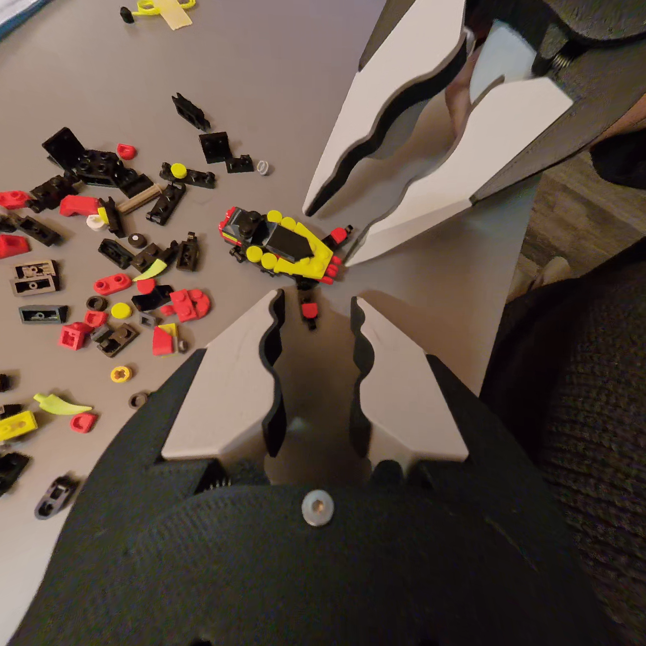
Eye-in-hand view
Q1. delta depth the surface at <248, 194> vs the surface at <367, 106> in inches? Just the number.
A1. 1.9

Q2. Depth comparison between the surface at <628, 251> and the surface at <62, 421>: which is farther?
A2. surface at <628, 251>

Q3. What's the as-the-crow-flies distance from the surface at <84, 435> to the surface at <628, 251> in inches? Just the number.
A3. 14.2

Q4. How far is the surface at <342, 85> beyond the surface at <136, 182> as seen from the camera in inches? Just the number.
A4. 2.0

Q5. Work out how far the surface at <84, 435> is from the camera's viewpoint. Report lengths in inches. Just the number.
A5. 4.8

